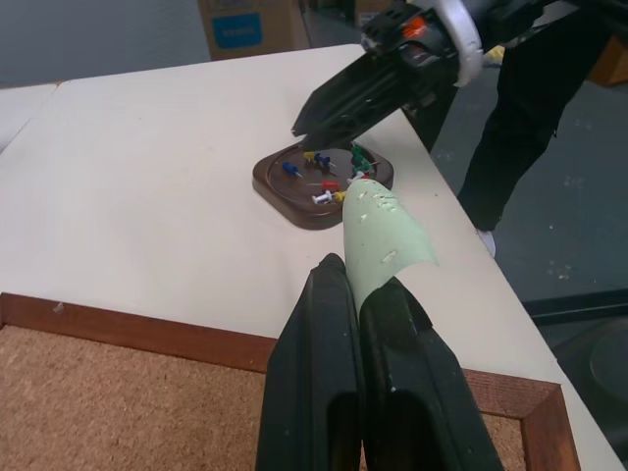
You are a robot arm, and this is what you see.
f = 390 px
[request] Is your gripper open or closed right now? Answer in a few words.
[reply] Closed, holding some paper
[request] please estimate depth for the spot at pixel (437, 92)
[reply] About 229 mm
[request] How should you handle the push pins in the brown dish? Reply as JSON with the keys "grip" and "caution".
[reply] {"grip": "pick up one pin at a time by its plastic head", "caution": "keep the sharp point away from people and don't tip the dish"}
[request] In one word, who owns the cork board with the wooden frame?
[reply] Unknown
